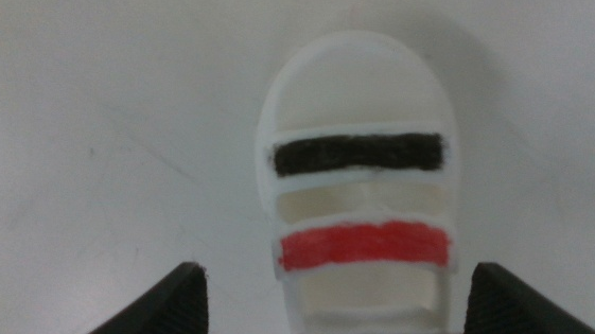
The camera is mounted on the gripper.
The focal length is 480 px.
For this image, determine the depth of point (348, 77).
Answer:
Close to 0.123 m.
How far into the scene is point (404, 247), counting from the camera?
Answer:
Looks like 0.113 m.
What's the distance to point (538, 159) from the camera position?
Answer:
It's 0.155 m away.
Point (89, 111) closer than 0.087 m to the lens? Return a boolean.
Answer:
False
